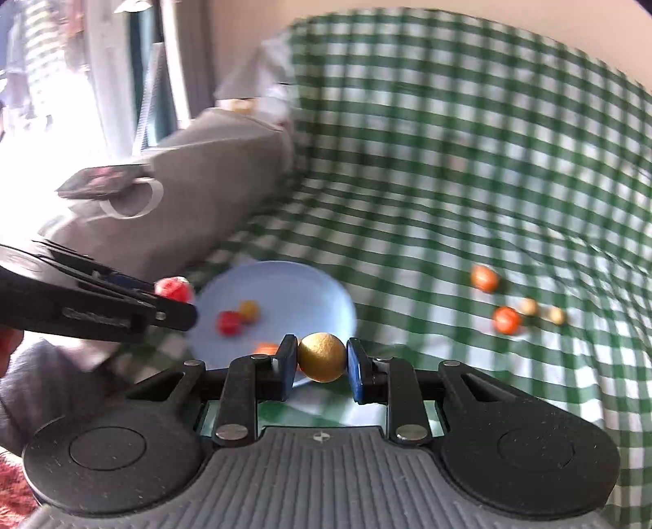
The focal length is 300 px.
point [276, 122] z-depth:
56.7 cm
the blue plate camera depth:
41.1 cm
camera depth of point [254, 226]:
53.0 cm
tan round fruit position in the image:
[322, 357]
